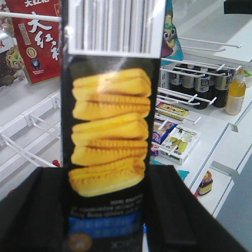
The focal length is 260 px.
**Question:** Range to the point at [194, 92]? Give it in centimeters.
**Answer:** about 120.7 cm

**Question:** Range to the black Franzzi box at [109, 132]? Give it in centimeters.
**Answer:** about 8.9 cm

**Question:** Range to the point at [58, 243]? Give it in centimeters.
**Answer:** about 8.7 cm

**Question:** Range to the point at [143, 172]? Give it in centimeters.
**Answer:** about 9.8 cm

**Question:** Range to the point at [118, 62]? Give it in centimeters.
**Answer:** about 8.5 cm

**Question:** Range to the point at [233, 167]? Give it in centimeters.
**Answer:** about 129.0 cm

